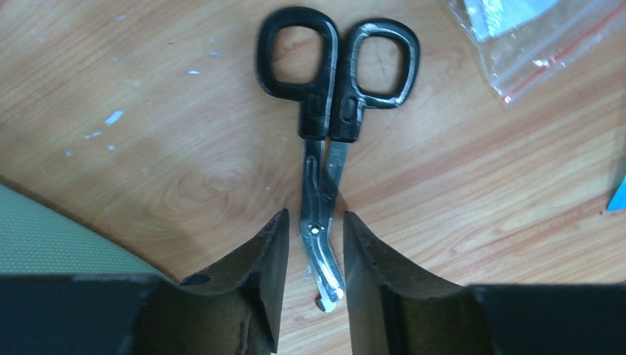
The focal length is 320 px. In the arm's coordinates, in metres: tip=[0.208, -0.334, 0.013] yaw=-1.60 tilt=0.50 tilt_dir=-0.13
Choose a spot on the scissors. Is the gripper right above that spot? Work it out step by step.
Scissors: pixel (333, 100)
Spot straight below the gripper: (315, 217)
Offset right in the image ≈ 0.005 m
Offset up in the image ≈ 0.054 m
Image right, in the arm's axes = (cos(yaw), sin(yaw)) = (cos(-1.60), sin(-1.60)) = (-0.029, -1.000)
Image up, in the arm's axes = (-sin(yaw), cos(yaw)) = (1.000, -0.029)
Move = offset right × image right + offset up × image up = 0.005 × (-0.029, -1.000) + 0.054 × (1.000, -0.029) = (0.054, -0.007) m
New position = tip + move = (0.208, -0.334) + (0.054, -0.007) = (0.262, -0.341) m
Distance to move = √(0.054² + (-0.007)²) = 0.054 m
Lined up (within 0.02 m)? 0.054 ≥ 0.02, so no
